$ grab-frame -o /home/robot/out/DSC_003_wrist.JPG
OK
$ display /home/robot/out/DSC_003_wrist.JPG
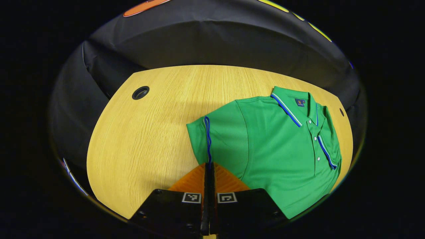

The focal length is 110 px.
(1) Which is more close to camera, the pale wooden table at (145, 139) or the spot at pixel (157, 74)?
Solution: The pale wooden table at (145, 139).
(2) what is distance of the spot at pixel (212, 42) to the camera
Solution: 20.0 centimetres.
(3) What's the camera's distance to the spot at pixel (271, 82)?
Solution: 23.4 centimetres.
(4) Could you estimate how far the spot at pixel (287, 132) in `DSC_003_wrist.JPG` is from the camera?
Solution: 15.7 centimetres.
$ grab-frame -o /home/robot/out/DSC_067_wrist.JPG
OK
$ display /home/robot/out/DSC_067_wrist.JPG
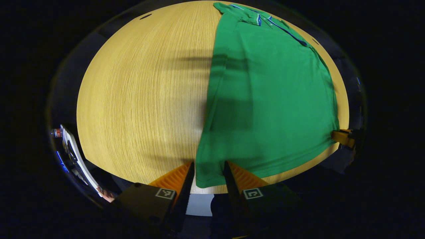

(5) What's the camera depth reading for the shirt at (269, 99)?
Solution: 15.3 centimetres.
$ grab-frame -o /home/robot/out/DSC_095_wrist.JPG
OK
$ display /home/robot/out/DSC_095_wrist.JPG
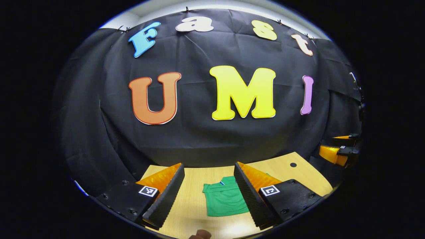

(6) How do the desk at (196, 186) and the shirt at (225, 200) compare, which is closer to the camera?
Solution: The shirt.
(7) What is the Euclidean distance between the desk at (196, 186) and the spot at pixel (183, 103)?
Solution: 45.9 centimetres.
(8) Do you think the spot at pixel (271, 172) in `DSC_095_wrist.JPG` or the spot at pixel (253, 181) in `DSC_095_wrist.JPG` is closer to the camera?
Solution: The spot at pixel (253, 181) in `DSC_095_wrist.JPG`.
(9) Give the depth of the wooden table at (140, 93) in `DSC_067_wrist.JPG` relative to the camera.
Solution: 14.0 centimetres.
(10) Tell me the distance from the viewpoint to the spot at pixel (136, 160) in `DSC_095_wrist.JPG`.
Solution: 50.6 centimetres.
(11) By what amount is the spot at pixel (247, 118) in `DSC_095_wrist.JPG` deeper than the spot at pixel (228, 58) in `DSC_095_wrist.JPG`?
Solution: 10.4 centimetres.
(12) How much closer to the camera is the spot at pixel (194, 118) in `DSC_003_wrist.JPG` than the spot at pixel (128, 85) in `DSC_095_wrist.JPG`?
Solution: 16.9 centimetres.
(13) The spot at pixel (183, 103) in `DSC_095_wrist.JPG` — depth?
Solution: 41.0 centimetres.
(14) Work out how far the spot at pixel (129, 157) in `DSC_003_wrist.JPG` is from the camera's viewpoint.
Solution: 13.7 centimetres.
